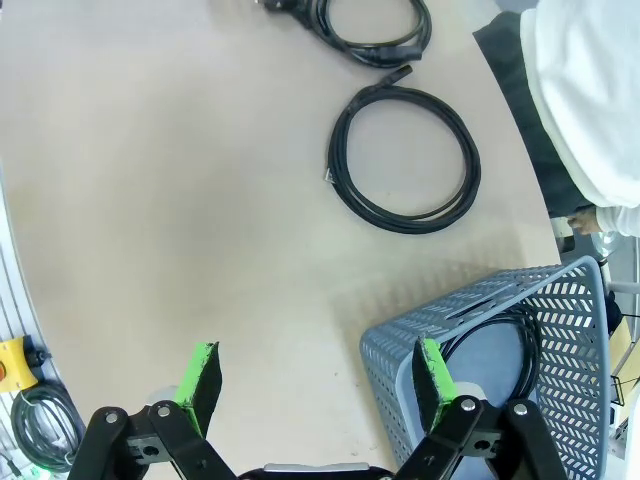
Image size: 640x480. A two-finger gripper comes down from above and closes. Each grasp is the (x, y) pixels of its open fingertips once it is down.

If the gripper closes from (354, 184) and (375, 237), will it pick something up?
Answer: No

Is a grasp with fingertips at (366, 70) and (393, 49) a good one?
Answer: No

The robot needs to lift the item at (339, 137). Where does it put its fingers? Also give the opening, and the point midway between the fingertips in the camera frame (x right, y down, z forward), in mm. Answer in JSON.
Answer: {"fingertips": [[434, 130], [454, 103]], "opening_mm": 49, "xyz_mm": [139, -147, 370]}

